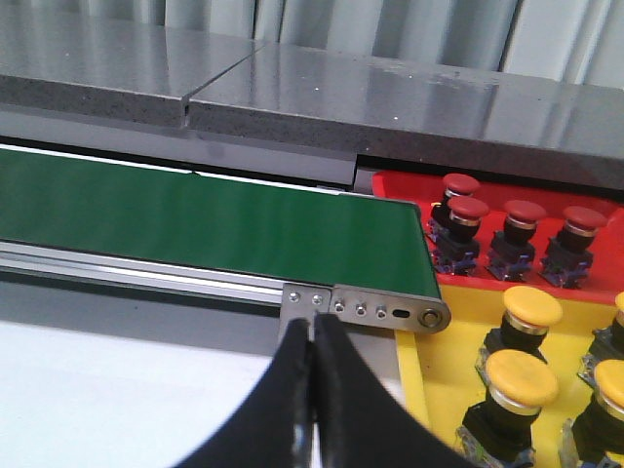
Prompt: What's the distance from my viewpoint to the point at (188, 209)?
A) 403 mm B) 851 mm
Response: A) 403 mm

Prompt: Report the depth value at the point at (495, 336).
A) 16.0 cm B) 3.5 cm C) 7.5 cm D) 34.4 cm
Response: D) 34.4 cm

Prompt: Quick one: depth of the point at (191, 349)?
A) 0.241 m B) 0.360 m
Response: B) 0.360 m

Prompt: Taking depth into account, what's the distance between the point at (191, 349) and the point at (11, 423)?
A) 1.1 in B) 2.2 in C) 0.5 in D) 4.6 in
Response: D) 4.6 in

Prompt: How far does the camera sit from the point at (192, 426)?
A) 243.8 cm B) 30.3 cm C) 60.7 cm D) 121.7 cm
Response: B) 30.3 cm

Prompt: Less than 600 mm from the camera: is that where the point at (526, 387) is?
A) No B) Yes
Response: B) Yes

